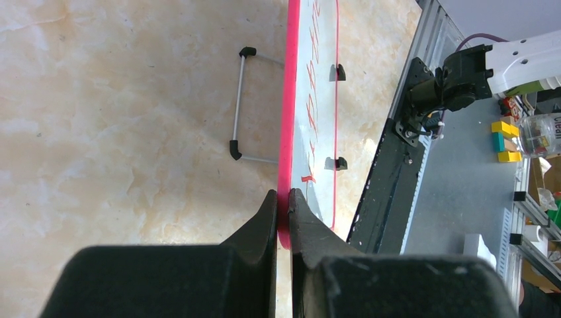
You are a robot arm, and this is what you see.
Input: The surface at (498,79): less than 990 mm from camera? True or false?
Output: true
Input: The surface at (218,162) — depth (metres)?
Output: about 0.354 m
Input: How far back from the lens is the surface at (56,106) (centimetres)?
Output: about 27.5 cm
